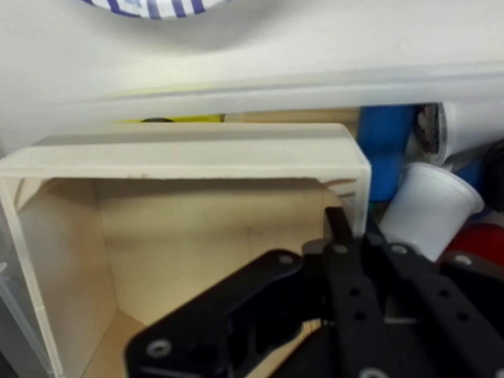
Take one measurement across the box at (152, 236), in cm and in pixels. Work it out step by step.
Real size ≈ 14.6 cm
Edges: (24, 276), (369, 169)
Size in the image = √((369 - 24)² + (276 - 169)²) = 361 px
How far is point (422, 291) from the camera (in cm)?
9.8
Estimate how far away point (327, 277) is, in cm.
10.6
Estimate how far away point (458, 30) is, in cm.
20.9
